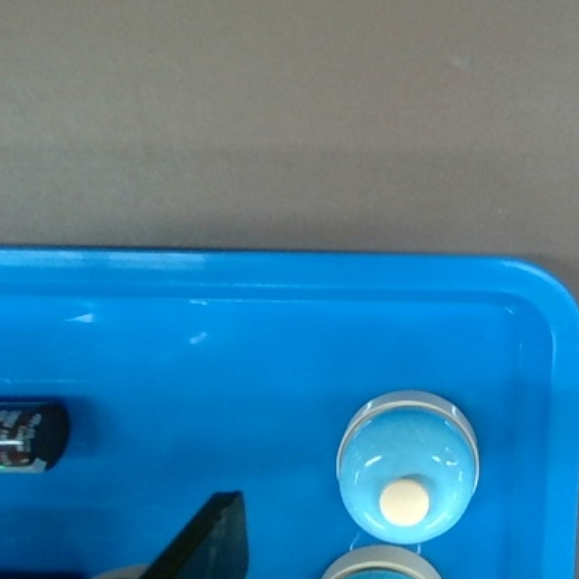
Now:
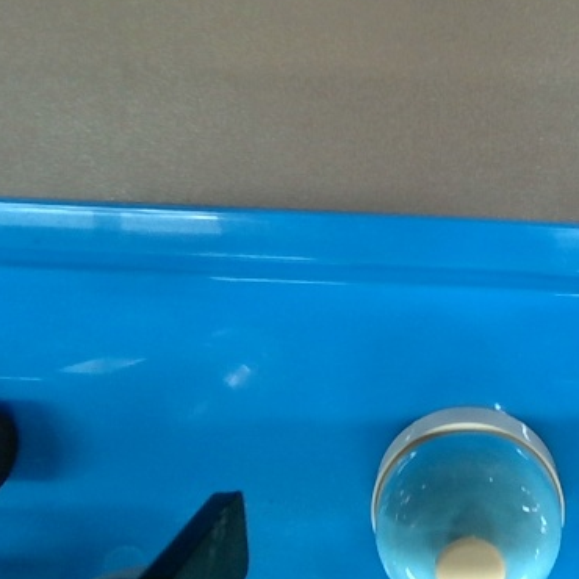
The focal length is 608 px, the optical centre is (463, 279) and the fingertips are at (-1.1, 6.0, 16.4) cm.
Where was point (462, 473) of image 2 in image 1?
[398, 436]
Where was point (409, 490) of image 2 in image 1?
[361, 452]
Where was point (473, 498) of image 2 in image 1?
[406, 453]
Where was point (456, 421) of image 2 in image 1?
[395, 400]
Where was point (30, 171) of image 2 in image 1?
[78, 225]
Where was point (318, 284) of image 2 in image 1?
[291, 302]
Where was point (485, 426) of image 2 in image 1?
[416, 403]
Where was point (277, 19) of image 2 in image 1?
[260, 111]
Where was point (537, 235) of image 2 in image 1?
[448, 266]
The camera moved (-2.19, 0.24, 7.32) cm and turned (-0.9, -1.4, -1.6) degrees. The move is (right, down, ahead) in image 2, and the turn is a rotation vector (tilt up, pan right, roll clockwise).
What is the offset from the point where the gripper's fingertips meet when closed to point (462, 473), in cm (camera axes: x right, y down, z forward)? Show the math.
Same point in image 1: (398, 436)
Lens distortion: small
Without the rotation = (398, 436) rotated by (0.9, 1.4, 1.6) degrees = (409, 424)
Parallax in x = 409 - 462 = -53 px
Pixels from centre = 409 - 463 = -54 px
Depth = (focal length × move right - pixels from centre × move ahead) / parallax = (608 × (-2.19) - (-54) × 7.32) / (-53) = (-1331.52 - (-395.28)) / (-53) = -936.24 / (-53) = 17.7 cm
Right of the camera = (x - centre x) × depth / focal length = (462 - 463) × 17.7 / 608 = 0.0 cm
Down from the camera = (y - centre y) × depth / focal length = (473 - 279) × 17.7 / 608 = 5.6 cm
Offset = (right, down, depth) - fingertips = (0.0, 5.6, 17.7) - (-1.1, 6.0, 16.4) = (1.1, -0.4, 1.3) cm
If I closed now, would that point be between the fingertips? maybe
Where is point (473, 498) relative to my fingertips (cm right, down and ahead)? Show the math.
Same point in image 1: (406, 453)
Lens distortion: small
Without the rotation = (406, 453) rotated by (0.9, 1.4, 1.6) degrees = (416, 441)
Parallax in x = 416 - 473 = -57 px
Pixels from centre = 416 - 463 = -47 px
Depth = (focal length × move right - pixels from centre × move ahead) / parallax = (608 × (-2.19) - (-47) × 7.32) / (-57) = (-1331.52 - (-344.04)) / (-57) = -987.48 / (-57) = 17.3 cm
Right of the camera = (x - centre x) × depth / focal length = (473 - 463) × 17.3 / 608 = 0.3 cm
Down from the camera = (y - centre y) × depth / focal length = (498 - 279) × 17.3 / 608 = 6.2 cm
Offset = (right, down, depth) - fingertips = (0.3, 6.2, 17.3) - (-1.1, 6.0, 16.4) = (1.4, 0.2, 0.9) cm
If I closed now, would that point be between the fingertips? maybe
